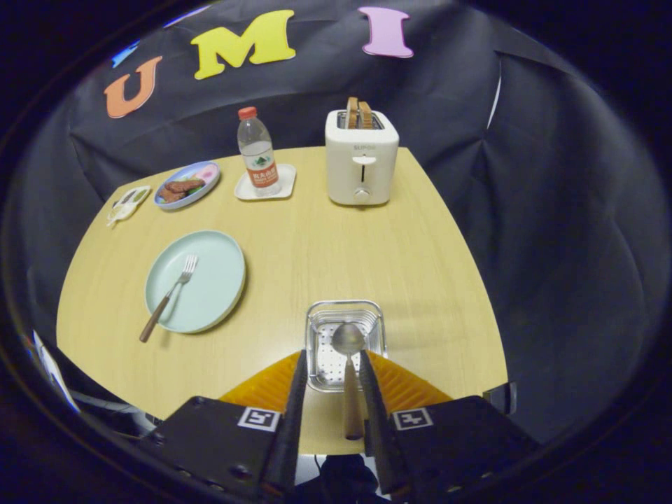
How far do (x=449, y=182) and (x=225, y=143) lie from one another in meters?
0.900

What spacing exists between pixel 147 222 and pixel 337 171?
0.525m

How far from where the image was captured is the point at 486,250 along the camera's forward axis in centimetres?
75.6

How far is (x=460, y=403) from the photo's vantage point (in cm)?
5.8

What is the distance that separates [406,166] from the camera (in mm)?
549

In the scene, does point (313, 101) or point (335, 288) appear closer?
point (335, 288)

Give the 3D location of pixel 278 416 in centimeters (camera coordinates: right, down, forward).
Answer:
(-2.1, 7.0, 5.9)

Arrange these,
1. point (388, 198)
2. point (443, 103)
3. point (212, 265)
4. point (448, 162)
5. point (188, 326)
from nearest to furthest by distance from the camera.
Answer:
1. point (188, 326)
2. point (212, 265)
3. point (388, 198)
4. point (443, 103)
5. point (448, 162)

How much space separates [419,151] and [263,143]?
626 millimetres

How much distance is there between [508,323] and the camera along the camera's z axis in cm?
61.7

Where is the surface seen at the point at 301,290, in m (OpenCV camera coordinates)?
(-0.052, 0.067, 0.333)

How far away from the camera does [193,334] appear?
275mm

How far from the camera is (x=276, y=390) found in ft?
0.283

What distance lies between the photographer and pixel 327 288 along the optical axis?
33.7 cm

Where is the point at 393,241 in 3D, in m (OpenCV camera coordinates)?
(0.101, -0.021, 0.393)

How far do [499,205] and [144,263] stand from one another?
1077 mm

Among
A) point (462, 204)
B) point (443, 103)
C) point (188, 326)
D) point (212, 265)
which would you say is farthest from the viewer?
point (462, 204)

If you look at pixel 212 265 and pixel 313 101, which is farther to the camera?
pixel 313 101

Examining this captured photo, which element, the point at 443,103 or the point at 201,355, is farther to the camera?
the point at 443,103

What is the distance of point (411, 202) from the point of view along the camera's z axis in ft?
1.494

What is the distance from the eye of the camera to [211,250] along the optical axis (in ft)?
1.227

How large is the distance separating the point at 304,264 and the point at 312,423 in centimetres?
27.9

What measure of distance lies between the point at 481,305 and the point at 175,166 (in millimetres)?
1080
